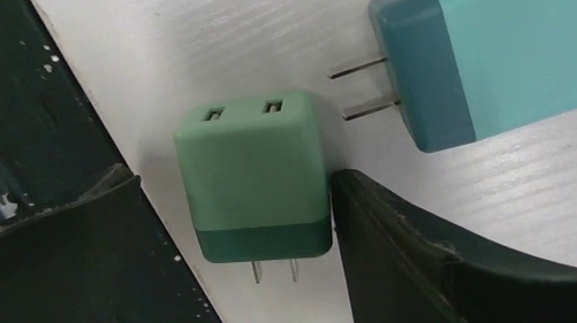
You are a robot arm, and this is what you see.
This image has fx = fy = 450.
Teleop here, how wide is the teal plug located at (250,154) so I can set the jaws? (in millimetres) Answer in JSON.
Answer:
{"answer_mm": 41}
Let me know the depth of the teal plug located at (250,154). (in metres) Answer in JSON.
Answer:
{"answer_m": 0.123}
